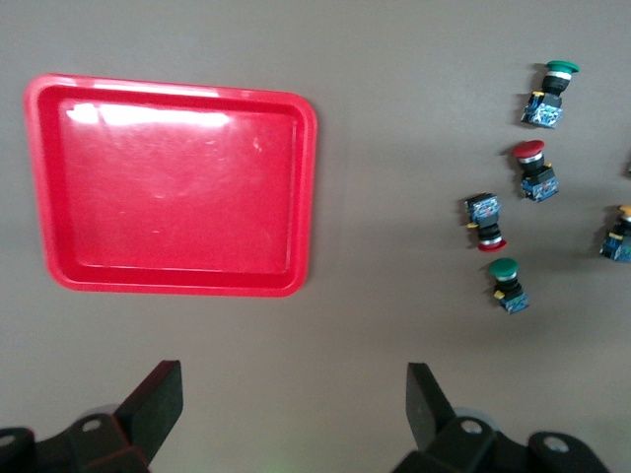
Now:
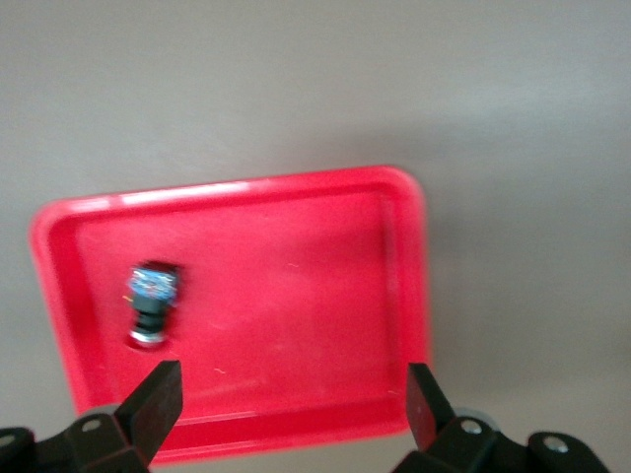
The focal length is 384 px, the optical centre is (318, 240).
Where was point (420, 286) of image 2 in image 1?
[311, 187]
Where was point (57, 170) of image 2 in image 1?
[50, 52]
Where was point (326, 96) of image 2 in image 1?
[263, 35]
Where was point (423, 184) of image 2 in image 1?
[326, 115]
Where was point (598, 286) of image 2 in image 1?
[445, 216]
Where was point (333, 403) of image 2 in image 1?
[240, 271]
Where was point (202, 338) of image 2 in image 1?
[147, 204]
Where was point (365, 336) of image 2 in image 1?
[269, 223]
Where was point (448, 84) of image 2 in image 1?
[352, 43]
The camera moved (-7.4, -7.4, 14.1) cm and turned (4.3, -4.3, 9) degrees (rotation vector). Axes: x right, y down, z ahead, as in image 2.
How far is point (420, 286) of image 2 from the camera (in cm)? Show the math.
Same point in image 1: (311, 187)
Lens distortion: small
Without the rotation = (311, 187) rotated by (-4.3, 4.3, -9) degrees = (334, 215)
Disparity in x = 334 - 420 = -86 px
Pixels from centre = 334 - 318 = 16 px
Depth = (focal length * move right - pixels from centre * move ahead) / disparity = (384 * (-7.4) - 16 * 14.1) / (-86) = (-2841.6 - 225.6) / (-86) = -3067.2 / (-86) = 35.7 cm
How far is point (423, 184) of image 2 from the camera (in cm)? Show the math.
Same point in image 1: (326, 115)
Lens distortion: small
Without the rotation = (326, 115) rotated by (-4.3, 4.3, -9) degrees = (337, 144)
Disparity in x = 337 - 423 = -86 px
Pixels from centre = 337 - 318 = 19 px
Depth = (focal length * move right - pixels from centre * move ahead) / disparity = (384 * (-7.4) - 19 * 14.1) / (-86) = (-2841.6 - 267.9) / (-86) = -3109.5 / (-86) = 36.2 cm
